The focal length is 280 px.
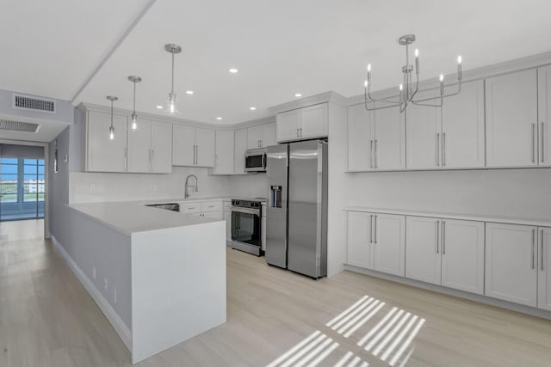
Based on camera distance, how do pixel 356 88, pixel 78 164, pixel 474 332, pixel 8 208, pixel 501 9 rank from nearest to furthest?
pixel 501 9, pixel 474 332, pixel 356 88, pixel 78 164, pixel 8 208

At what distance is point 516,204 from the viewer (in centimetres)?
298

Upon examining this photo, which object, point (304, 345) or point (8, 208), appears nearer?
point (304, 345)

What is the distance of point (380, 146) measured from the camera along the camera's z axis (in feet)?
12.2

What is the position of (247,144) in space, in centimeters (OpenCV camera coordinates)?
(-55, -76, 548)

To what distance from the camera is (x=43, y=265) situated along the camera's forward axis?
4.09m

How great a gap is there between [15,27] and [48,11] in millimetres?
440

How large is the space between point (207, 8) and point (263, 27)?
42 cm

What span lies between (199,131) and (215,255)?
11.8ft

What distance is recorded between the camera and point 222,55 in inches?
98.4

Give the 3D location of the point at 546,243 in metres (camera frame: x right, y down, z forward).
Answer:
(2.49, 0.55, 2.56)

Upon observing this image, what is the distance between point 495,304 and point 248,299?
2.57 metres

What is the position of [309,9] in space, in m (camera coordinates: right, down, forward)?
(0.22, -1.15, 1.84)

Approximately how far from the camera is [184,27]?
2.05 m

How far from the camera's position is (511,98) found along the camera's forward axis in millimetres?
2801

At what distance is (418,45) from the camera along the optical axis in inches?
90.9

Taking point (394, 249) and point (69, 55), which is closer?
point (69, 55)

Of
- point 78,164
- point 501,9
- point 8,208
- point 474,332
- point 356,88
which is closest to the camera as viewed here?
point 501,9

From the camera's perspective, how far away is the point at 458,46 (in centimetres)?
235

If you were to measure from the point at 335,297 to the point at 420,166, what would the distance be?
187 centimetres

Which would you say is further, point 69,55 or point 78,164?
point 78,164

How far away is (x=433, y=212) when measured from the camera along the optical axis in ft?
11.2

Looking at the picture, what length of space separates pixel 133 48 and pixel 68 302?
2610 mm
